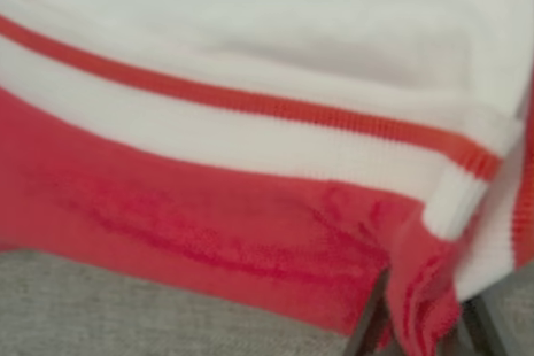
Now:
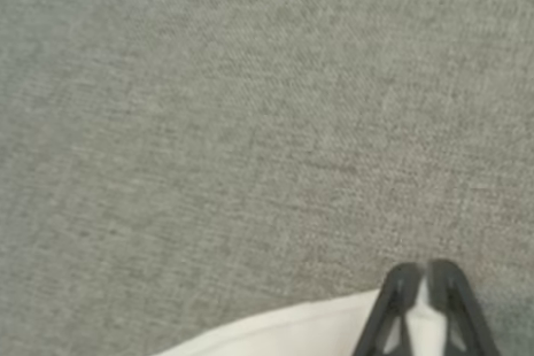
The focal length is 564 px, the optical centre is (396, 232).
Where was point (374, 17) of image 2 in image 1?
out of view
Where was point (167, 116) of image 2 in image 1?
out of view
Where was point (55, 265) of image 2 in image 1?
out of view
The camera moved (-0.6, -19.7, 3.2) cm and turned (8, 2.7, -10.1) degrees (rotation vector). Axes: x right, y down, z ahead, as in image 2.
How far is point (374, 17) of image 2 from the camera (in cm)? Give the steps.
Same point in image 1: out of view, so can't triangulate
Depth by eye: about 14.0 cm
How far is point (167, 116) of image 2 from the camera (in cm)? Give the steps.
Same point in image 1: out of view, so can't triangulate
Depth by eye: about 13.6 cm
